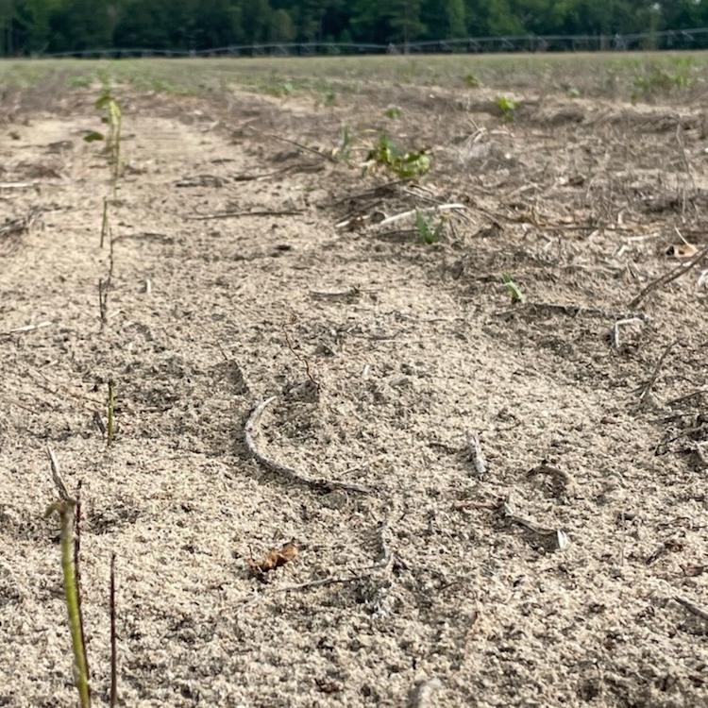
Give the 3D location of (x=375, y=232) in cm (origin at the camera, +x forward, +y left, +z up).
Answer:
(290, -6, 37)

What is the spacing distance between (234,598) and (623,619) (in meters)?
0.45

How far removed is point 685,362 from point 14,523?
120 cm

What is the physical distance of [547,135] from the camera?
18.0 feet

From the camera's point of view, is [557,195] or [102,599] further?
[557,195]

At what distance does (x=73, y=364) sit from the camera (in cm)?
193

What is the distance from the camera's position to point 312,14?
54.9 m

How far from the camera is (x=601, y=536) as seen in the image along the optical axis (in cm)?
124

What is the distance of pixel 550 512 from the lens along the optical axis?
131 centimetres

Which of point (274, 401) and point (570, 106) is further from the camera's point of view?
point (570, 106)

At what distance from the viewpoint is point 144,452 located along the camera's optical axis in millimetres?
1542

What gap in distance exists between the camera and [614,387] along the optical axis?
1717 mm

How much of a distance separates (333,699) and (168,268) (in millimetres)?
1833

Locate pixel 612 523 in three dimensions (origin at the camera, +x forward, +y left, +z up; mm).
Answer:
(1273, -344, -225)

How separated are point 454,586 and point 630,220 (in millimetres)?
2018

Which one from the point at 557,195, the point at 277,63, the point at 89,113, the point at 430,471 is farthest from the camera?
the point at 277,63

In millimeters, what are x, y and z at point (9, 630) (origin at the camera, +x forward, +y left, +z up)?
(1098, 395, -317)

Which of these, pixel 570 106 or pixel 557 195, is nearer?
pixel 557 195

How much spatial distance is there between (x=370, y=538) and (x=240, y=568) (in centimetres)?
18

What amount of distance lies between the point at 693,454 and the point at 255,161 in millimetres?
3723

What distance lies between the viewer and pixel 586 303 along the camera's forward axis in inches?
83.9

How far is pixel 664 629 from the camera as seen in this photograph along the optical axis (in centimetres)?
105

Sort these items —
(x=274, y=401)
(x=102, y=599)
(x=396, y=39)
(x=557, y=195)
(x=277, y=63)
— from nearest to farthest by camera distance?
(x=102, y=599) < (x=274, y=401) < (x=557, y=195) < (x=277, y=63) < (x=396, y=39)
